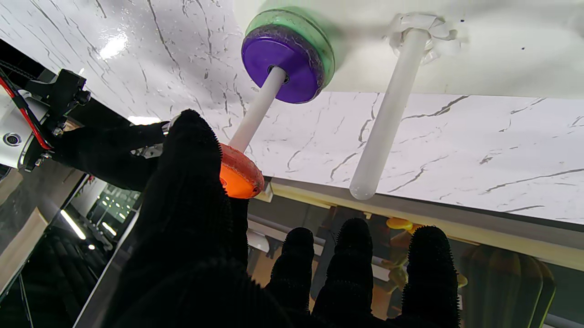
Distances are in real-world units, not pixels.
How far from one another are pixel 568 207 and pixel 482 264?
296mm

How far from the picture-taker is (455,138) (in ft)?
0.730

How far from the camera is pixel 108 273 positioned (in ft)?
3.691

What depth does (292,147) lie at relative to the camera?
40.0cm

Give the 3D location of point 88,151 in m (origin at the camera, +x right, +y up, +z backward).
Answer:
(-0.235, 0.025, -0.299)

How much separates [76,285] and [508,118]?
18.195 ft

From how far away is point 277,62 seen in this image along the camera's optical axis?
0.478 feet

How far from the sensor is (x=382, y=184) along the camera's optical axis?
1.230 feet

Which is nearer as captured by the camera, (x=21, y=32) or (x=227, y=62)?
(x=227, y=62)

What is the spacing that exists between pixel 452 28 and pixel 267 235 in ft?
2.491

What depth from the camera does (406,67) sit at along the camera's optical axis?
11.1cm

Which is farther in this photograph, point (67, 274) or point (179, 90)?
point (67, 274)

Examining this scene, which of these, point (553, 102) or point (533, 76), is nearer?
point (533, 76)

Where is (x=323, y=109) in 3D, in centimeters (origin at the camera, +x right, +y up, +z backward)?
(4.5, 6.8, -27.1)

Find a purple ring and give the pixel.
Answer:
[284,64]

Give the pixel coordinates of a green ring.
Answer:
[320, 36]

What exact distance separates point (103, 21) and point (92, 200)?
5761mm

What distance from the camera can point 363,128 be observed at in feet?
0.888

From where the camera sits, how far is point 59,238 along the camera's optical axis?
4.344 metres
